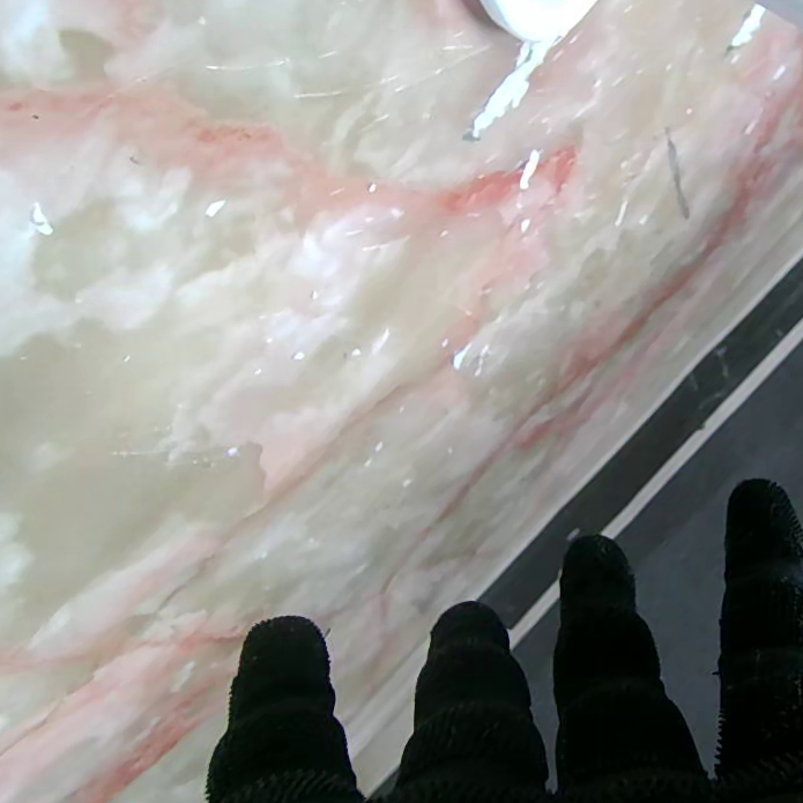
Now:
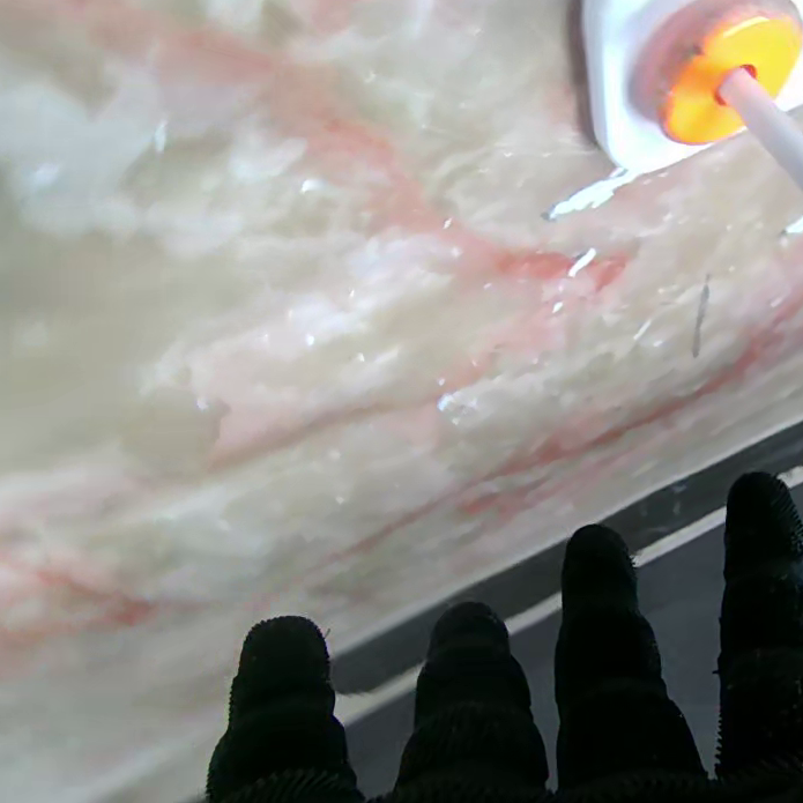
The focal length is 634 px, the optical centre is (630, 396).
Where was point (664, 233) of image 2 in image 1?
[602, 103]
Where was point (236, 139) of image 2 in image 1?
[117, 192]
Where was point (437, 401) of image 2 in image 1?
[451, 362]
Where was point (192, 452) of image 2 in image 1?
[249, 495]
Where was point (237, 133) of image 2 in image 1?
[114, 185]
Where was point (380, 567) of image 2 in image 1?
[473, 523]
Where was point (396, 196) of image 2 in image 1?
[308, 182]
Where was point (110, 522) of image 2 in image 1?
[213, 579]
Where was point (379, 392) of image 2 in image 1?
[392, 375]
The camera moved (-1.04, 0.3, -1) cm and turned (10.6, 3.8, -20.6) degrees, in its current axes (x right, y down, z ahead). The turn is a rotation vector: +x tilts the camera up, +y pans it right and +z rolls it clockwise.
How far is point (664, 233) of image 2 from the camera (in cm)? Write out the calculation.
Same point in image 1: (602, 103)
Lens distortion: small
Without the rotation = (602, 103) rotated by (-10.6, -3.8, 20.6) degrees = (642, 234)
Shift in x = 642 - 664 = -22 px
Pixels from centre = 642 - 630 = 12 px
Depth = (focal length × move right - pixels from centre × move ahead) / shift = (634 × (-1.04) - 12 × (-1)) / (-22) = (-659.36 - (-12)) / (-22) = -647.36 / (-22) = 29.4 cm
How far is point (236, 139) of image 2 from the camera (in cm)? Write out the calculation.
Same point in image 1: (117, 192)
Lens distortion: small
Without the rotation = (117, 192) rotated by (-10.6, -3.8, 20.6) degrees = (167, 137)
Shift in x = 167 - 236 = -69 px
Pixels from centre = 167 - 630 = -463 px
Depth = (focal length × move right - pixels from centre × move ahead) / shift = (634 × (-1.04) - (-463) × (-1)) / (-69) = (-659.36 - 463) / (-69) = -1122.36 / (-69) = 16.3 cm
